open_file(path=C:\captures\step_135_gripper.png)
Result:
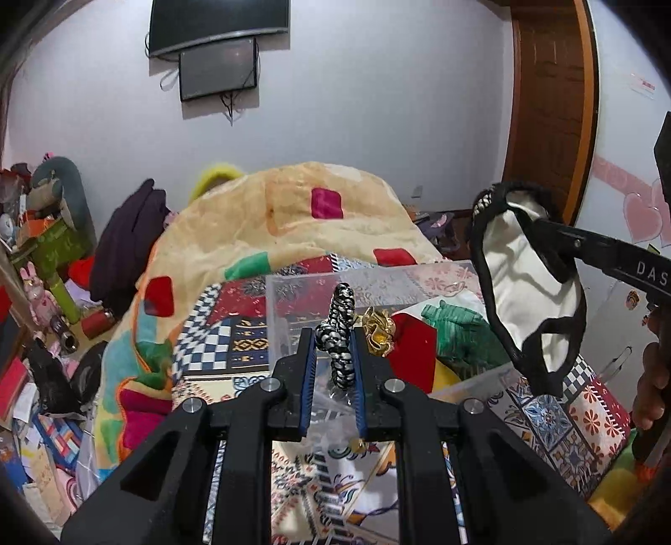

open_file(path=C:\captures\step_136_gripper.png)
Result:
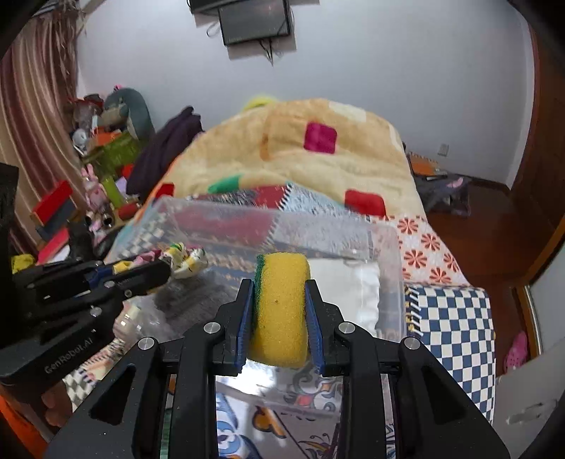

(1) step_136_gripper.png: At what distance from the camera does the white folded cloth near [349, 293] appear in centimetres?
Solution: 16.7 cm
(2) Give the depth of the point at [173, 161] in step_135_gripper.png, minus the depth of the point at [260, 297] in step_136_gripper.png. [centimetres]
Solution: 98.9 cm
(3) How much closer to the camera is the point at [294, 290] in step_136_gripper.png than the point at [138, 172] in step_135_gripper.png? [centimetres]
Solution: 92.6 cm
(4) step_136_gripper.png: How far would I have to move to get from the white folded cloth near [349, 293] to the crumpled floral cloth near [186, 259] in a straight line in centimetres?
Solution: 13.8 cm
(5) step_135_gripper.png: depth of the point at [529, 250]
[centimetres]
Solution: 12.3 cm
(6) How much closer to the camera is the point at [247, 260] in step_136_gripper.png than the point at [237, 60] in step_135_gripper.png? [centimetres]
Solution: 60.7 cm
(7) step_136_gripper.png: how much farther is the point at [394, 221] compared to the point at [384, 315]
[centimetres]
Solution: 21.7 cm
